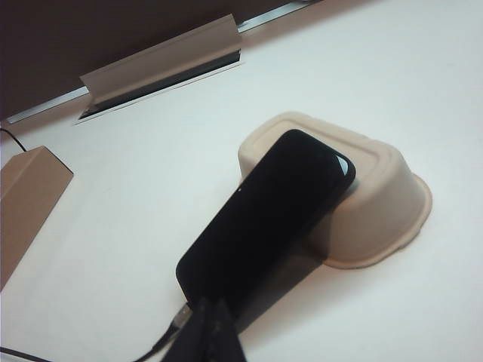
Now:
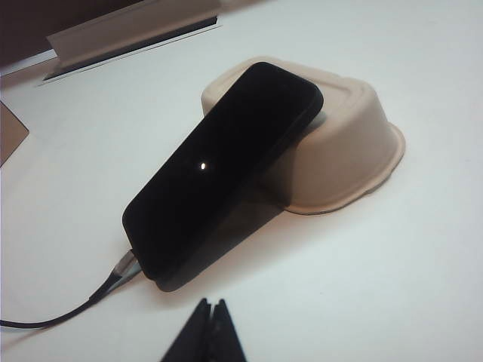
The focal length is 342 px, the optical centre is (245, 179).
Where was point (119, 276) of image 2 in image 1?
[178, 327]
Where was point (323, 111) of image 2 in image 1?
[355, 178]
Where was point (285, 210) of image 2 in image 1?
[323, 263]
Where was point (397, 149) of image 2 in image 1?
[425, 204]
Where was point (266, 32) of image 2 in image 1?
[289, 70]
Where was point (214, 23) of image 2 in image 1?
[238, 59]
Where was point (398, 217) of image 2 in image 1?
[430, 275]
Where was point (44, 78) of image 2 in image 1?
[80, 116]
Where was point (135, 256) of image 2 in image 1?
[191, 309]
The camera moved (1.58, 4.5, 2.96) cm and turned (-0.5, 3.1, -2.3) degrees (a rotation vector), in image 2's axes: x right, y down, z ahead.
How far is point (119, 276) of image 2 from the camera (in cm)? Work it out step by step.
Match in image 1: (178, 327)
Lens distortion: small
With the camera's turn undone = (178, 327) rotated by (0.5, -3.1, 2.3) degrees = (153, 322)
Parallax in y = 322 - 276 = 46 px
Pixels from centre = 322 - 179 = 143 px
Depth = (focal length * move down - pixels from centre * move ahead) / parallax = (342 * 4.5 - 143 * 2.96) / 46 = (1539 - 423.28) / 46 = 1115.72 / 46 = 24.3 cm
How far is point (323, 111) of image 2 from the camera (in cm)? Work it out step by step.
Match in image 1: (355, 178)
Lens distortion: small
With the camera's turn undone = (355, 178) rotated by (0.5, -3.1, 2.3) degrees = (335, 179)
Parallax in y = 179 - 111 = 68 px
Pixels from centre = 179 - 179 = 0 px
Depth = (focal length * move down - pixels from centre * move ahead) / parallax = (342 * 4.5 - 0 * 2.96) / 68 = (1539 - 0) / 68 = 1539 / 68 = 22.6 cm
